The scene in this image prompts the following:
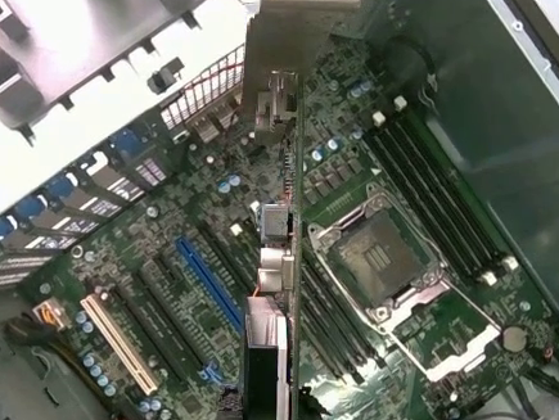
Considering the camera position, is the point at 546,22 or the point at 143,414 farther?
the point at 143,414

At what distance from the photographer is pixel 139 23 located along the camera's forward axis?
1.343 feet

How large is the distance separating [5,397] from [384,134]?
316 millimetres

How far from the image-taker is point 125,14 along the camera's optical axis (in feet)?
1.340

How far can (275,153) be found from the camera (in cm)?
39.5

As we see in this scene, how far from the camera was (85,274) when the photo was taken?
37.0 centimetres

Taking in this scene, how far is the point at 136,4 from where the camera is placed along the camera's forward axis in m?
0.410

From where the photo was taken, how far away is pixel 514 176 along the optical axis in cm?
34.9

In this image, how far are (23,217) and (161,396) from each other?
0.589 ft

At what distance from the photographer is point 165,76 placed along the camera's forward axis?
0.240 m

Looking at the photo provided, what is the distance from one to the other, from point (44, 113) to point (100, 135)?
0.198 metres

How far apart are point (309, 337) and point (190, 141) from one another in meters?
0.173

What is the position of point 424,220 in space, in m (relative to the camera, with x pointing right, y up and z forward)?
(0.111, -0.009, 0.399)

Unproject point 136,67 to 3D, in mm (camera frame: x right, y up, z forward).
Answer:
(-115, 115, 411)

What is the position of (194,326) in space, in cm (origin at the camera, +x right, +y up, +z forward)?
(-6.5, -8.9, 37.7)

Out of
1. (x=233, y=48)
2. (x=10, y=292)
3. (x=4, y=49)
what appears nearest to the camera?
(x=233, y=48)

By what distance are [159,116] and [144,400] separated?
0.689ft

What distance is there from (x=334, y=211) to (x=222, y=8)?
188 millimetres

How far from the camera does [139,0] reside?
41.1 cm

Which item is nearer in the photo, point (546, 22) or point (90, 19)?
point (546, 22)

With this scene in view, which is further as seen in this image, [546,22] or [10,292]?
[10,292]

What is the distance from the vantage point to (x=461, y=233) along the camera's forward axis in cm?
40.2

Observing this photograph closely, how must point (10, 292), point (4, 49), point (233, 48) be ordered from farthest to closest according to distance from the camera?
point (4, 49), point (10, 292), point (233, 48)
